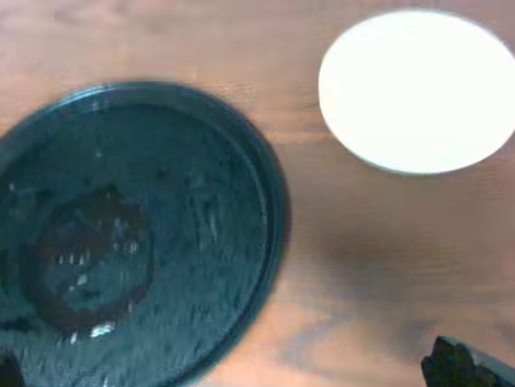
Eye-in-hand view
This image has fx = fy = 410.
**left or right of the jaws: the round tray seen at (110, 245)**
left

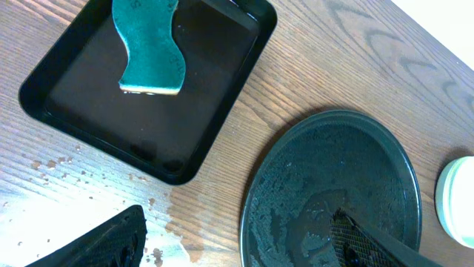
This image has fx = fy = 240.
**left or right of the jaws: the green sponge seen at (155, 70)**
left

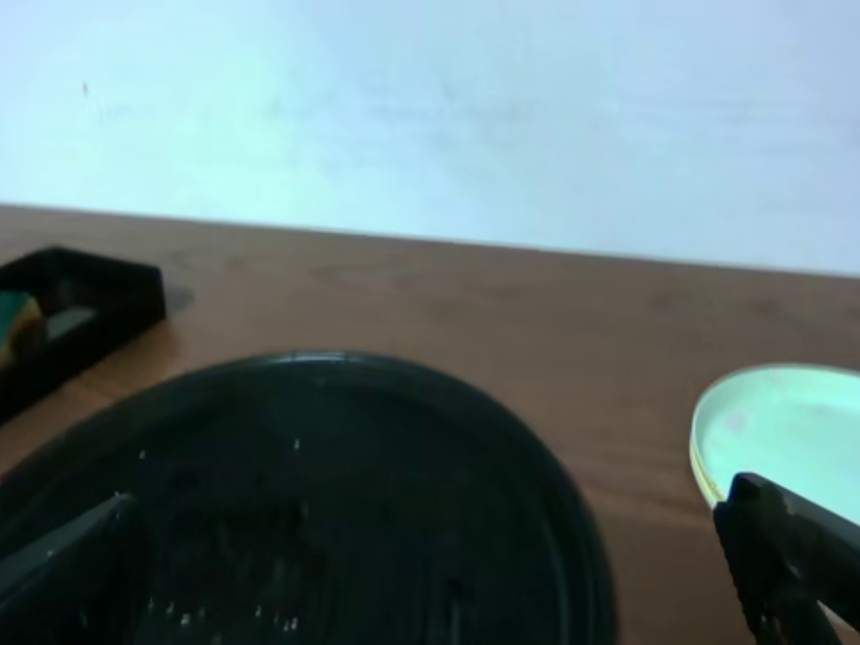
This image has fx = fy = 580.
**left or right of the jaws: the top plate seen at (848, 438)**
right

